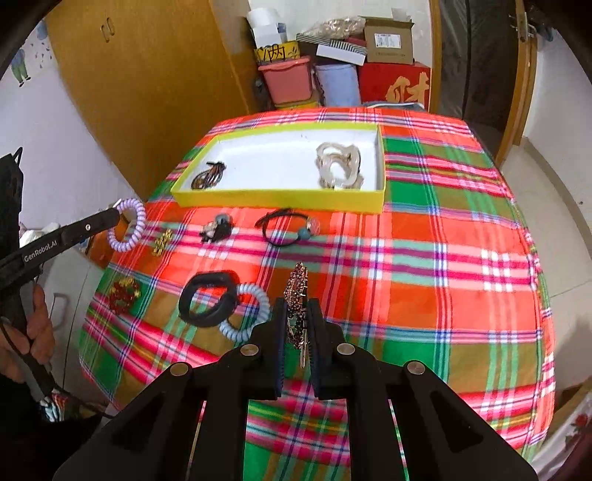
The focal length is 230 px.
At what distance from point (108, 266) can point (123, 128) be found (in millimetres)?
858

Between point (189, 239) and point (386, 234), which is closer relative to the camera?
point (386, 234)

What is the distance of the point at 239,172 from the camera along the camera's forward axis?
321 millimetres

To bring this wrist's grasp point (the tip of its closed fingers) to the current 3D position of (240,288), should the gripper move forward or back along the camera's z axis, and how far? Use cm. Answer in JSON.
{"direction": "forward", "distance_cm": 7.8}

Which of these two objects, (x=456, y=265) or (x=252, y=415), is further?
(x=456, y=265)

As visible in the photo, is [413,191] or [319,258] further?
[413,191]

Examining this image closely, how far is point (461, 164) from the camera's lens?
25.1 centimetres

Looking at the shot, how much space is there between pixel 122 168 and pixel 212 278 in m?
1.182

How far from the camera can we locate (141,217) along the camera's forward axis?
178mm

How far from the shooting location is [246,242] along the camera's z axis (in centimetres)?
24.3

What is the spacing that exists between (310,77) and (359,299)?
3.410 ft

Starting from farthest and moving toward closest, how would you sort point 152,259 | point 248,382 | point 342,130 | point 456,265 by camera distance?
point 342,130 → point 152,259 → point 456,265 → point 248,382

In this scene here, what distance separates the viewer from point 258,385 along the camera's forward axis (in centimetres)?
6.3

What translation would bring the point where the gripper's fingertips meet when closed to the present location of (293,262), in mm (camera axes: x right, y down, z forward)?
(-1, -23, 88)

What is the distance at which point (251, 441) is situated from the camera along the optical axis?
12.9cm

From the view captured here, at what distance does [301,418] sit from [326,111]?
481 millimetres

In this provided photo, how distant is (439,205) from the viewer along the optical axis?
22.0 centimetres

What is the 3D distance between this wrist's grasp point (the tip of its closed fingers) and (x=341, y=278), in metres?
0.080

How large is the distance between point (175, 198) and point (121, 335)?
0.676 ft

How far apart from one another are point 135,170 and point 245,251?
1.114 metres

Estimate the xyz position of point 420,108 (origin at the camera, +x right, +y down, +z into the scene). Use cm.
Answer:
(55.6, -61.7, 75.3)

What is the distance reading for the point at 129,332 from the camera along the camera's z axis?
0.205 m

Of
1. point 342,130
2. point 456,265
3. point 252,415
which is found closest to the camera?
point 252,415

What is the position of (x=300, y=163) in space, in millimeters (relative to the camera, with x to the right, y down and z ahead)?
(8, -119, 304)

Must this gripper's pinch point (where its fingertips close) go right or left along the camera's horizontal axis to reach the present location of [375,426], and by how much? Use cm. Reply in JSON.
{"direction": "right", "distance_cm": 1.9}

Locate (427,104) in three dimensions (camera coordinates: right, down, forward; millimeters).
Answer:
(722, -782, 896)

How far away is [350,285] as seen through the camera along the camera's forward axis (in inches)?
7.60
